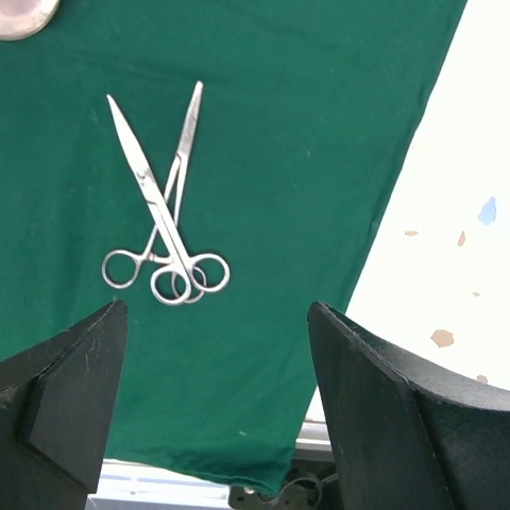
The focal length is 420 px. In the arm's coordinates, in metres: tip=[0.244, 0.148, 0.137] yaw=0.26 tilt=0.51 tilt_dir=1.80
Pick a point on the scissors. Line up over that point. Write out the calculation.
Scissors: pixel (177, 265)
Going straight down, the gripper lands at: (216, 218)
Gap right in the image ≈ -0.026 m
Gap up in the image ≈ -0.031 m
Image right, in the arm's axes = (cos(yaw), sin(yaw)) = (cos(0.26), sin(0.26)) = (0.966, 0.257)
Image up, in the arm's axes = (-sin(yaw), cos(yaw)) = (-0.257, 0.966)
Move = gap right · image right + gap up · image up = -0.026 · (0.966, 0.257) + (-0.031) · (-0.257, 0.966) = (-0.017, -0.037) m
Target = tip + move = (0.244, 0.148) + (-0.017, -0.037) = (0.227, 0.111) m
Length of the move = √((-0.017)² + (-0.037)²) = 0.041 m
Already lined up (within 0.02 m)? 0.041 ≥ 0.02, so no
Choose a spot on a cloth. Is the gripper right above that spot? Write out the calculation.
Cloth: pixel (320, 85)
Going straight down, the gripper lands at: (216, 218)
Gap right in the image ≈ 0.060 m
Gap up in the image ≈ 0.078 m
Image right, in the arm's axes = (cos(yaw), sin(yaw)) = (cos(0.26), sin(0.26)) = (0.966, 0.257)
Image up, in the arm's axes = (-sin(yaw), cos(yaw)) = (-0.257, 0.966)
Move = gap right · image right + gap up · image up = 0.060 · (0.966, 0.257) + 0.078 · (-0.257, 0.966) = (0.038, 0.091) m
Target = tip + move = (0.244, 0.148) + (0.038, 0.091) = (0.282, 0.239) m
Length of the move = √(0.038² + 0.091²) = 0.099 m
Lined up (within 0.02 m)? 0.099 ≥ 0.02, so no
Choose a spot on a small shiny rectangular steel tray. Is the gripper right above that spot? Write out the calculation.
Small shiny rectangular steel tray: pixel (5, 20)
Going straight down, the gripper lands at: (216, 218)
Gap right in the image ≈ -0.109 m
Gap up in the image ≈ 0.111 m
Image right, in the arm's axes = (cos(yaw), sin(yaw)) = (cos(0.26), sin(0.26)) = (0.966, 0.257)
Image up, in the arm's axes = (-sin(yaw), cos(yaw)) = (-0.257, 0.966)
Move = gap right · image right + gap up · image up = -0.109 · (0.966, 0.257) + 0.111 · (-0.257, 0.966) = (-0.134, 0.079) m
Target = tip + move = (0.244, 0.148) + (-0.134, 0.079) = (0.110, 0.227) m
Length of the move = √((-0.134)² + 0.079²) = 0.156 m
Lined up (within 0.02 m)? 0.156 ≥ 0.02, so no
